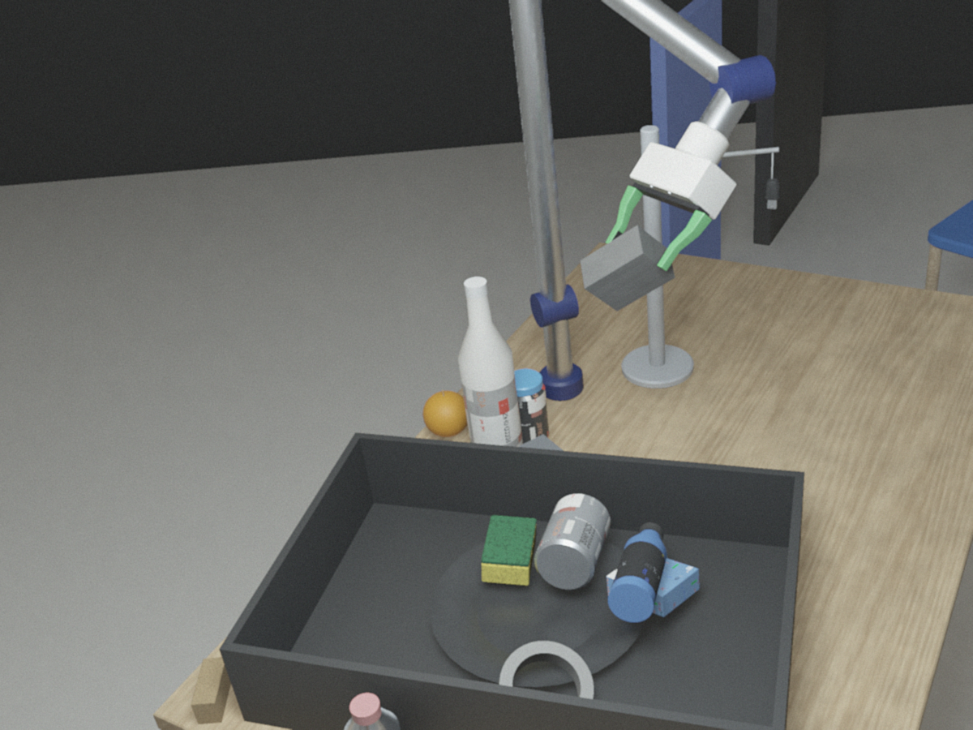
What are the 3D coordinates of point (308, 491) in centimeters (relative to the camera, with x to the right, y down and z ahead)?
(-43.9, 31.3, 269.6)

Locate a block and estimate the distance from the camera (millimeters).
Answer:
[625, 268], 1296 millimeters

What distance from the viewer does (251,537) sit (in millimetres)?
2576

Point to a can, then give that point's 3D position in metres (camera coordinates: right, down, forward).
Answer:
(572, 542), at (0.103, 0.211, 1.303)

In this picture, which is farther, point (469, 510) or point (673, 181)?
point (469, 510)

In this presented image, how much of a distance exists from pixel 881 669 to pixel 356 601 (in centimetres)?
63.7

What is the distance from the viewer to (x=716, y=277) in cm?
200.7

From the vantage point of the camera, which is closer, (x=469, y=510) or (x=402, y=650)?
(x=402, y=650)

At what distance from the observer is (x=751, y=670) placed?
1241mm

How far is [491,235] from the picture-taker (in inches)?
148.88

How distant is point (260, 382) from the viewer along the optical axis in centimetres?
314.8

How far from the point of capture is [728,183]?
1.291 metres

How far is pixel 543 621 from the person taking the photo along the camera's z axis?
4.374 feet

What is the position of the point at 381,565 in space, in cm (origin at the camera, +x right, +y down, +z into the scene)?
(-14.0, 26.7, 145.5)

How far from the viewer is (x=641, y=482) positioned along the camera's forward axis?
1407 mm

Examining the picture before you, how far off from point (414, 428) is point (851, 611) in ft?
5.555

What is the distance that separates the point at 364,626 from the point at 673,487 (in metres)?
0.428

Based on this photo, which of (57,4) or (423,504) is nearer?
(423,504)

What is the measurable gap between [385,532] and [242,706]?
0.336 m
